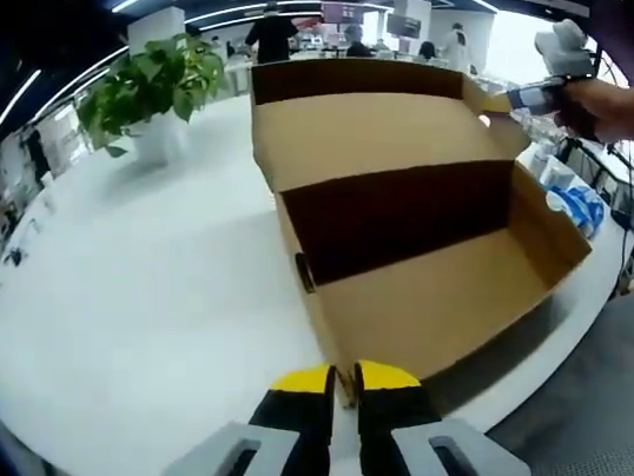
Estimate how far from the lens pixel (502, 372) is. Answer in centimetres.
15.8
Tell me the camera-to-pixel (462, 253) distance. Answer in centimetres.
23.9
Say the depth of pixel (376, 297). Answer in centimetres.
21.8
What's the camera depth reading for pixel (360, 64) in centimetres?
24.5
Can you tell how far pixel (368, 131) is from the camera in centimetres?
23.2
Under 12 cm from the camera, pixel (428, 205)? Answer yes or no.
no
